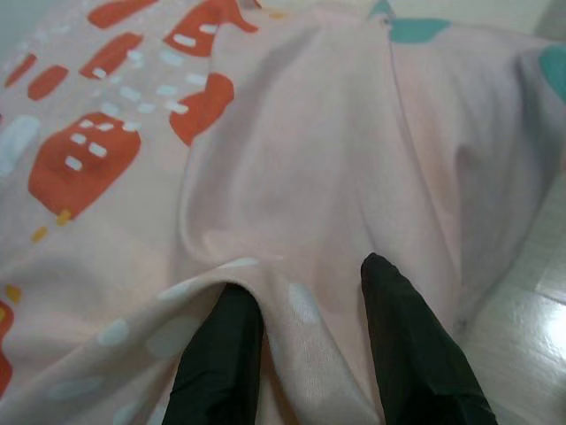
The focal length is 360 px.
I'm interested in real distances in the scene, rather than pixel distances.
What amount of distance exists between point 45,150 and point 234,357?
147 mm

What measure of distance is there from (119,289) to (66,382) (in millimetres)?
31

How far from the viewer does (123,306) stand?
0.110 metres

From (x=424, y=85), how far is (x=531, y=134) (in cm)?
6.3

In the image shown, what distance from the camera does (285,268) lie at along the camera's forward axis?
11.2 centimetres

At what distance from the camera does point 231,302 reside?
0.080 m

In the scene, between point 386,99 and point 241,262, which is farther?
point 386,99

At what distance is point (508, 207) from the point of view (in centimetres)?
16.3

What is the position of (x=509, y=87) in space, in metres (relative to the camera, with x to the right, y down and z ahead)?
(0.094, -0.052, 0.149)

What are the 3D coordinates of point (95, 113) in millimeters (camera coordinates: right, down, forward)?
(-91, -48, 175)

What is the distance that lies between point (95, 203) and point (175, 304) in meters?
0.075

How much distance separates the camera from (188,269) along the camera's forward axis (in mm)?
111

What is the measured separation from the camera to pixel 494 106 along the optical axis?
0.143 m

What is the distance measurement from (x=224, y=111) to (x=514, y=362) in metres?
0.663

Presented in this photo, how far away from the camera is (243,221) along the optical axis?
0.405 feet

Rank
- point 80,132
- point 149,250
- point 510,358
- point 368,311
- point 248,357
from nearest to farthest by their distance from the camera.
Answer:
1. point 248,357
2. point 368,311
3. point 149,250
4. point 80,132
5. point 510,358

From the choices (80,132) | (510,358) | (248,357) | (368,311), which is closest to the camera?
(248,357)

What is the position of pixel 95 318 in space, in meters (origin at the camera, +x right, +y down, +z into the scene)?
(-0.058, 0.033, 0.111)

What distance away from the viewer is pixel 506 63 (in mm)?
154

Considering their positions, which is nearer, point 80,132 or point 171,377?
point 171,377

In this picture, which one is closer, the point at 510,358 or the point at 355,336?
the point at 355,336

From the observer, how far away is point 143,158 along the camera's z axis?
146 millimetres

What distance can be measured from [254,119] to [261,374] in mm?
93
